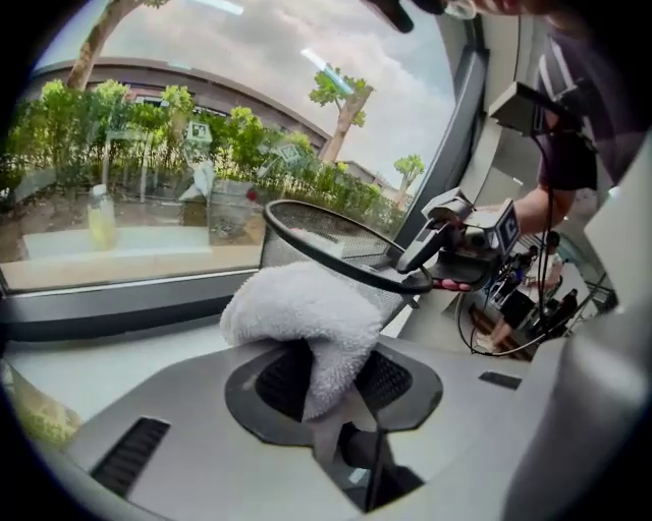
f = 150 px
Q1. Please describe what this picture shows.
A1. A wide-angle view from a gripper shows a white cloth at the gripper, a black-rimmed mesh container behind it, a person holding a device on the right, and a window overlooking greenery and trees.

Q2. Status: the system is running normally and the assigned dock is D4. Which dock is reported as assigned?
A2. The assigned dock is D4.

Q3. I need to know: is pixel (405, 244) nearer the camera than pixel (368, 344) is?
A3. No.

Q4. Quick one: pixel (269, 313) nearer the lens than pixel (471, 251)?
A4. Yes.

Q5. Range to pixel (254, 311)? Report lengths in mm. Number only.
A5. 78

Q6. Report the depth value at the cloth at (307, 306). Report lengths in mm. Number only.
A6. 79

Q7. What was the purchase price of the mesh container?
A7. The photo cannot tell.

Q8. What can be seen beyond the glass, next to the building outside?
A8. Green shrubs and trees are next to the building.

